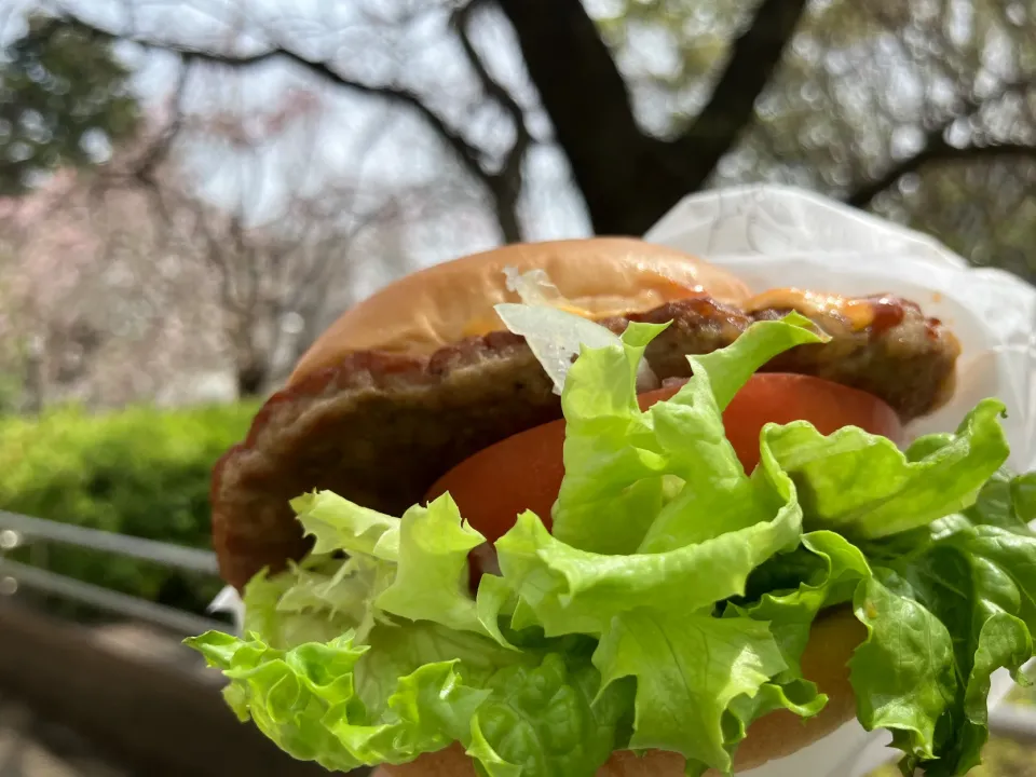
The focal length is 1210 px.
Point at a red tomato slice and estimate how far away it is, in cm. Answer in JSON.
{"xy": [745, 418], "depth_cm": 16.3}
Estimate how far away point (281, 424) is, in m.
0.17
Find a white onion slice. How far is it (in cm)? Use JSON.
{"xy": [562, 339], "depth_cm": 15.7}
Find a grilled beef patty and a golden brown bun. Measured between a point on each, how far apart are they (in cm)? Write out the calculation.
Grilled beef patty: pixel (503, 398), depth ≈ 16.6 cm
Golden brown bun: pixel (484, 286), depth ≈ 17.7 cm
Difference across the image ≈ 1.7 cm
Depth difference = 17.7 − 16.6 = 1.1 cm
Distance = √(difference across the image² + depth difference²) = √(1.7² + 1.1²) = 2.0 cm
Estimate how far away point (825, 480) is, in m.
0.15
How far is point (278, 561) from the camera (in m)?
0.20
